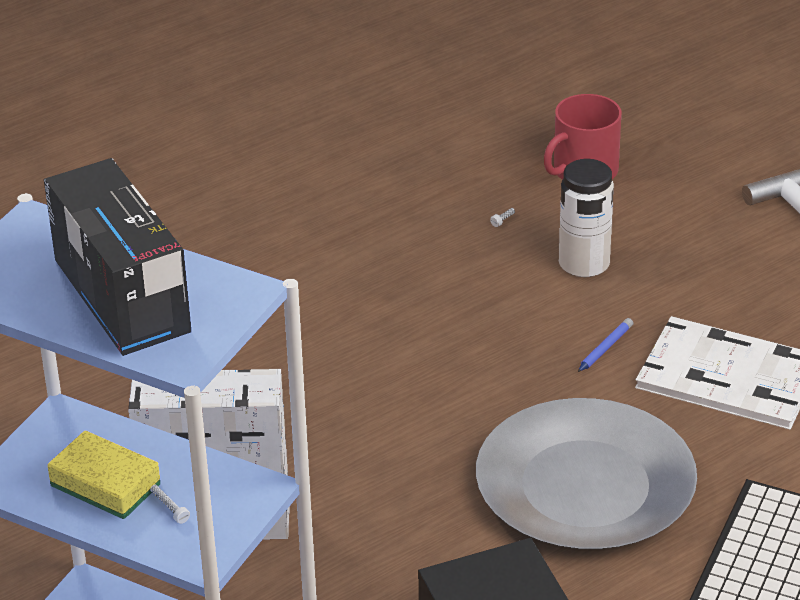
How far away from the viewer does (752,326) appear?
272.8 cm

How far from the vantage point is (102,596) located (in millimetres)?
2380

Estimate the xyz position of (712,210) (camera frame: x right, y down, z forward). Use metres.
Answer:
(0.403, -0.115, 2.914)

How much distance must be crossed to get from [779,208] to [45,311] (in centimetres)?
123.1

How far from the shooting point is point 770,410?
258.9 centimetres

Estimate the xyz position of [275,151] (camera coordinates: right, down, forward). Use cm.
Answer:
(-16.7, -19.9, 303.6)

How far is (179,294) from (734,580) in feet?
2.496

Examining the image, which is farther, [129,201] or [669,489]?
[669,489]

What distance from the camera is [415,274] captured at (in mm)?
2820

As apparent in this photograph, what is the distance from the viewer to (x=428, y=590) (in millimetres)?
2302

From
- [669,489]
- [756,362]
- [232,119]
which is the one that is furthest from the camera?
[232,119]

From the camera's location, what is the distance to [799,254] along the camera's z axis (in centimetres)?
283.8

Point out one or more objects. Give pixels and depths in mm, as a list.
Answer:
- plate [586, 473]: 2525 mm
- box [118, 256]: 1897 mm

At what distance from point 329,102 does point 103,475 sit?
3.620 feet

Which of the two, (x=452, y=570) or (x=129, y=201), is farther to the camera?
(x=452, y=570)

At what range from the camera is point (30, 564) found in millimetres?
2435

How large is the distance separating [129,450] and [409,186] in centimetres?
90.3

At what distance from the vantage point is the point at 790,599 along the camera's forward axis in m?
2.351
